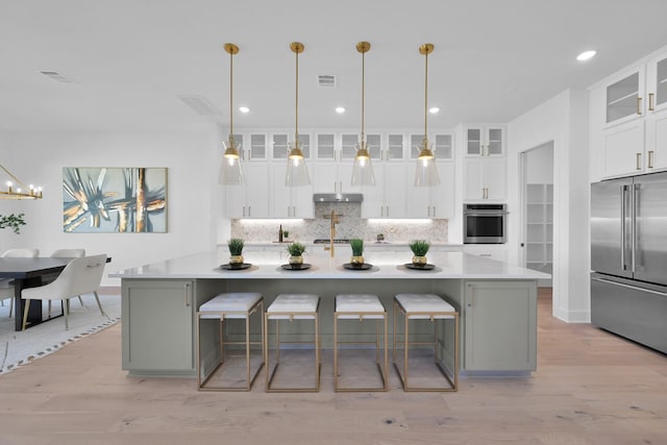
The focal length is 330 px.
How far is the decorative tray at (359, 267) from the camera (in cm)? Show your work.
Opposite edges: (342, 266), (372, 267)
Physical span ≈ 23.4 cm
Span in the image = √((372 − 342)² + (267 − 266)²) = 30 px
Depth = focal length × physical span ÷ span in the image = 330 × 23.4 ÷ 30 = 257.4 cm
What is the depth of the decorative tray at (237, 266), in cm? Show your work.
Opposite edges: (219, 267), (252, 266)
Physical span ≈ 25.0 cm
Span in the image = √((252 − 219)² + (267 − 266)²) = 33 px
Depth = focal length × physical span ÷ span in the image = 330 × 25.0 ÷ 33 = 250.0 cm
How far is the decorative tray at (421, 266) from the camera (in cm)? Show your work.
Opposite edges: (404, 266), (435, 267)
Physical span ≈ 24.0 cm
Span in the image = √((435 − 404)² + (267 − 266)²) = 31 px
Depth = focal length × physical span ÷ span in the image = 330 × 24.0 ÷ 31 = 255.5 cm
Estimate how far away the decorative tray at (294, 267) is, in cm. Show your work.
Opposite edges: (280, 267), (311, 266)
Physical span ≈ 23.8 cm
Span in the image = √((311 − 280)² + (267 − 266)²) = 31 px
Depth = focal length × physical span ÷ span in the image = 330 × 23.8 ÷ 31 = 253.4 cm
